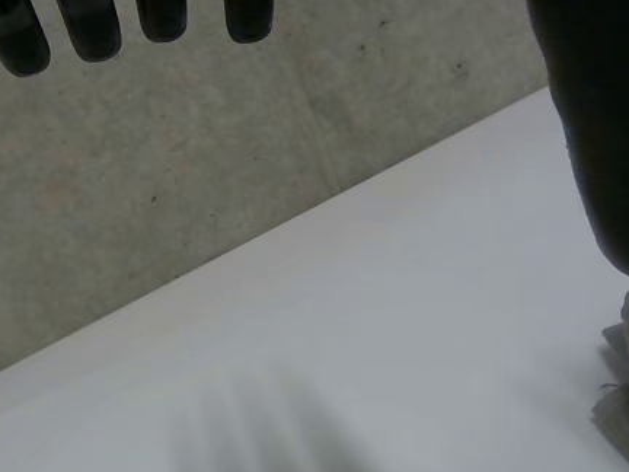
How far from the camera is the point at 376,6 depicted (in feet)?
2.280

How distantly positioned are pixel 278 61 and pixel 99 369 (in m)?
0.397

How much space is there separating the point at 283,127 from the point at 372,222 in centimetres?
18.0

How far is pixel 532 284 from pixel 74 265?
1.642 ft

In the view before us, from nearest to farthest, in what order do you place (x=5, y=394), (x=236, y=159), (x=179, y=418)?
(x=179, y=418)
(x=5, y=394)
(x=236, y=159)

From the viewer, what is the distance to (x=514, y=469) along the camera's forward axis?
0.253 m

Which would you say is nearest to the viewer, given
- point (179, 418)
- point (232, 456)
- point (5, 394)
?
point (232, 456)

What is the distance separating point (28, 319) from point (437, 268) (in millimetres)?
479

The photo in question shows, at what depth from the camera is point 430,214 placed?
0.551 metres

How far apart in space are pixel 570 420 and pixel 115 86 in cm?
55.1

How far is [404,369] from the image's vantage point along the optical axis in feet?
1.143

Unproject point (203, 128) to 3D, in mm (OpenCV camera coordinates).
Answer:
(-132, -126, 663)

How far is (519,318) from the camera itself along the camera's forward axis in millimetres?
351

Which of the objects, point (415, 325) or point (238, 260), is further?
point (238, 260)

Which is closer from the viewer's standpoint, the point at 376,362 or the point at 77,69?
the point at 376,362

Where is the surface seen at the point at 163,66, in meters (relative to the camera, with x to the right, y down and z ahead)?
(-0.172, -0.193, 0.634)

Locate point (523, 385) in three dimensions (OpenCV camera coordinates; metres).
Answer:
(0.104, 0.075, 0.297)

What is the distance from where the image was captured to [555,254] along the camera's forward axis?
0.402 meters

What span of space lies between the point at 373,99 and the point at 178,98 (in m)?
0.242

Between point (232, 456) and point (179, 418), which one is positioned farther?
point (179, 418)

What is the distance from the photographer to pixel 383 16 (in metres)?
0.701

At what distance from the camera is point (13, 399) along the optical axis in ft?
1.816

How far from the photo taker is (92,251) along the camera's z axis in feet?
2.142
